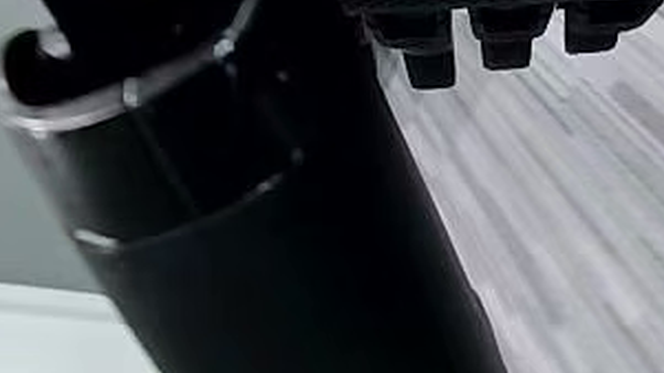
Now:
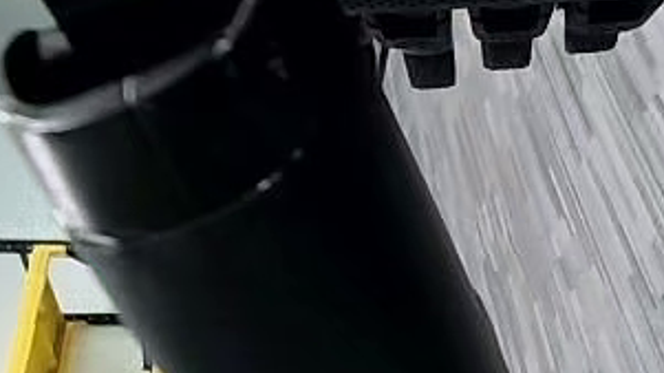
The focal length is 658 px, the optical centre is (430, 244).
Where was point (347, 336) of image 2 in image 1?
on the gripper
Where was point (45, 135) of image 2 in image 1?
on the gripper
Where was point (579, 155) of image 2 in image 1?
out of view
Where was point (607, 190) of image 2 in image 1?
out of view
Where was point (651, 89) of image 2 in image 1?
hidden
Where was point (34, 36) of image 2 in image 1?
on the gripper
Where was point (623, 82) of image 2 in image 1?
hidden
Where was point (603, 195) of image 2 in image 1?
out of view
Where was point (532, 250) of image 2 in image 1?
out of view
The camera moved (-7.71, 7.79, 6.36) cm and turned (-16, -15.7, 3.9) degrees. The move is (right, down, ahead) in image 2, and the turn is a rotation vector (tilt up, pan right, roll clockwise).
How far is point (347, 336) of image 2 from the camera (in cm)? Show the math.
Match in image 1: it moves with the camera, so can't triangulate
Estimated depth ≈ 6.0 cm
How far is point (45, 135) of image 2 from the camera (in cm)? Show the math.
Match in image 1: it moves with the camera, so can't triangulate
Estimated depth ≈ 5.2 cm
